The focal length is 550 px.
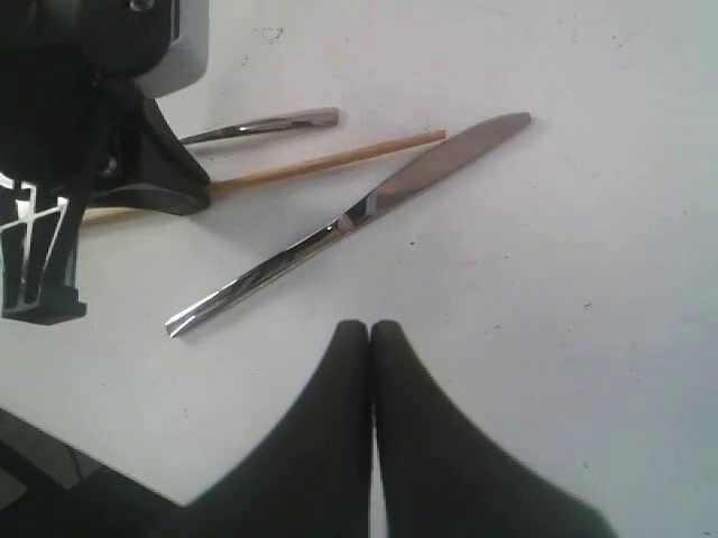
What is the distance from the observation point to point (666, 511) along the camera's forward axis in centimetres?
22.0

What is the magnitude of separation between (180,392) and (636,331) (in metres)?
0.219

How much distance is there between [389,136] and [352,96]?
0.103 feet

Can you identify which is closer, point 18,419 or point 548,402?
point 548,402

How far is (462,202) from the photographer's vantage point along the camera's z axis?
267 millimetres

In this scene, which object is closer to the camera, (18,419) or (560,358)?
(560,358)

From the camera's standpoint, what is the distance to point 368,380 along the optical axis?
0.094 meters

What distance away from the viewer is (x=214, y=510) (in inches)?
2.36

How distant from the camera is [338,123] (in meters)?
0.292

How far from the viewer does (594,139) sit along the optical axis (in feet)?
0.846

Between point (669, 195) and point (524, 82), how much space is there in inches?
3.32

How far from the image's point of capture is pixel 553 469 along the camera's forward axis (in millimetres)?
234

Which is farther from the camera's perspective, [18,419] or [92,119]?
[18,419]

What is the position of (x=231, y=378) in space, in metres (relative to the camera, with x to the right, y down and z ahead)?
(-0.064, 0.067, 0.280)

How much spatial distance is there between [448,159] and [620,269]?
0.302 feet

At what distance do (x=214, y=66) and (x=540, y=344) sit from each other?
0.761 ft

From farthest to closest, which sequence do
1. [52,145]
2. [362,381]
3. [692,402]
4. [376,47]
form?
1. [376,47]
2. [692,402]
3. [52,145]
4. [362,381]

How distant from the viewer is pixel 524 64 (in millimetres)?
274

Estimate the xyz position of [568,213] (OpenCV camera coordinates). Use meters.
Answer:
(0.096, -0.015, 0.254)

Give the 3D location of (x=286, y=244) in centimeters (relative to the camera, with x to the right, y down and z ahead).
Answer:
(-3.7, 0.0, 28.6)

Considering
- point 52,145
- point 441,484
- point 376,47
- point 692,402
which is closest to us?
point 441,484

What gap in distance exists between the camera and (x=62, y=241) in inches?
6.69

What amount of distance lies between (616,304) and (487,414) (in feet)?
0.241
